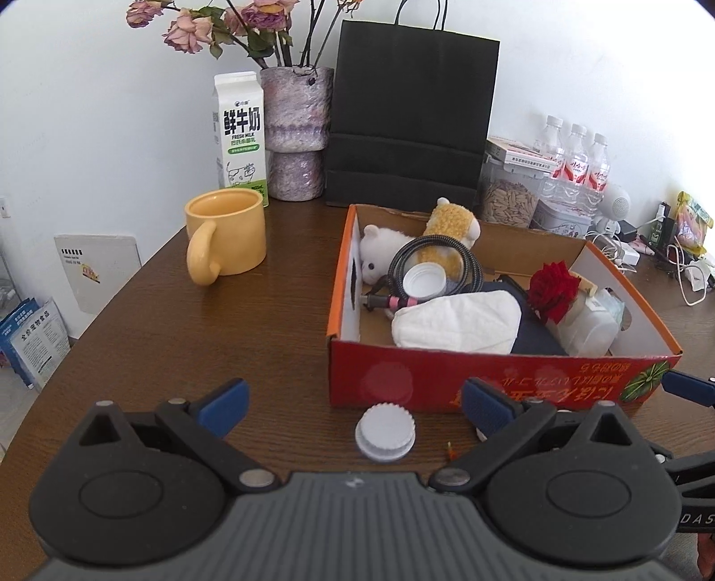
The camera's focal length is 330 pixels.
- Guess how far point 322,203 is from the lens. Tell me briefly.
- I'd estimate 568 millimetres.
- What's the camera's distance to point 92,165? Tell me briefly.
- Estimated at 643 millimetres.
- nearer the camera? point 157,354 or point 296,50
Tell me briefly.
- Point 157,354 is closest.
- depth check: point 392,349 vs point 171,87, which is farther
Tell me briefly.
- Point 171,87 lies farther out.
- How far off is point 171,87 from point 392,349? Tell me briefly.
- Straight line: 734 millimetres.
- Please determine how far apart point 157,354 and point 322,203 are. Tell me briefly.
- approx 394 millimetres
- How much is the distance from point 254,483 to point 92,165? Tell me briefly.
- It comes to 994 millimetres.
